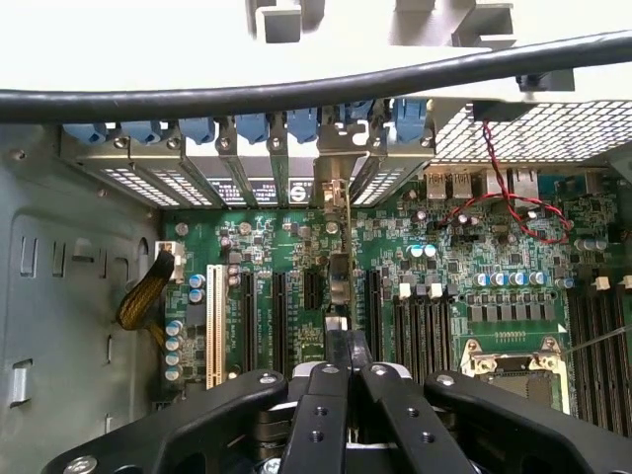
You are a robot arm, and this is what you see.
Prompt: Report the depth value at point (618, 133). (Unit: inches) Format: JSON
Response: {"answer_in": 7.5}

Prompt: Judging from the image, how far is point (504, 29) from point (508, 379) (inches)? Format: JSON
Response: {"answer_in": 9.6}

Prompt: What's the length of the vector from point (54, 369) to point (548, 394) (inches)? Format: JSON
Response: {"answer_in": 11.3}

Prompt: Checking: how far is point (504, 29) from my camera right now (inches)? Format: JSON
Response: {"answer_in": 10.7}

